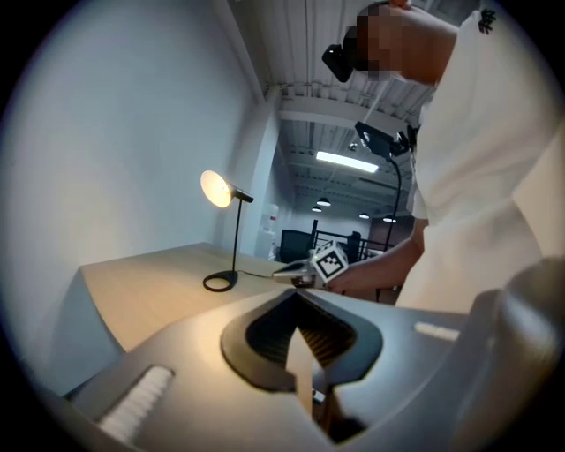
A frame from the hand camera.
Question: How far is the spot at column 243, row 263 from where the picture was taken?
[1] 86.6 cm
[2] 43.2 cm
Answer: [1] 86.6 cm

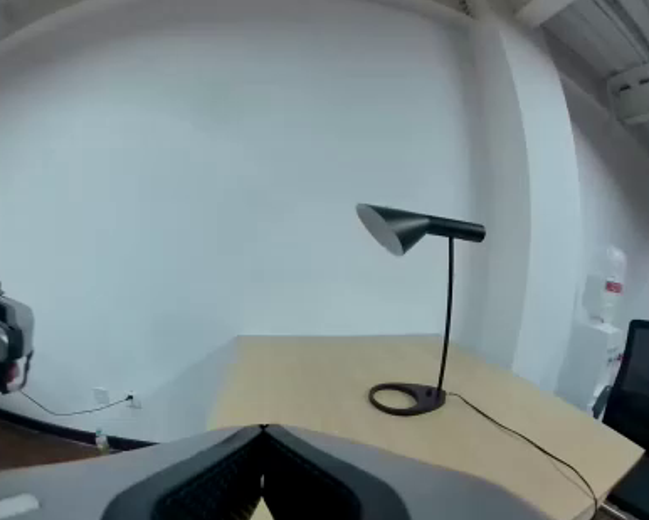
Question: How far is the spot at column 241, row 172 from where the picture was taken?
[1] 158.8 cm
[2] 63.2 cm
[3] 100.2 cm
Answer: [3] 100.2 cm

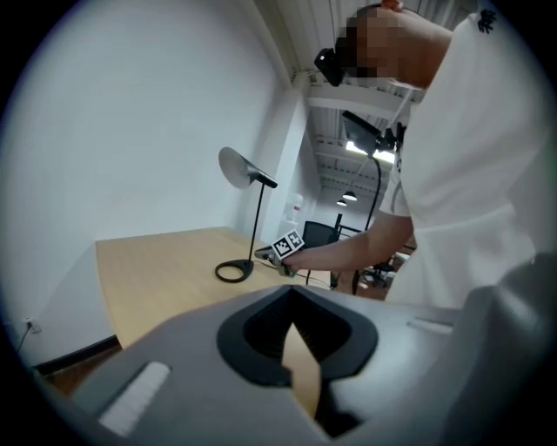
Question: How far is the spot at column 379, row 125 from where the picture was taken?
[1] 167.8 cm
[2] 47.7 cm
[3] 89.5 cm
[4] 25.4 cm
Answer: [1] 167.8 cm

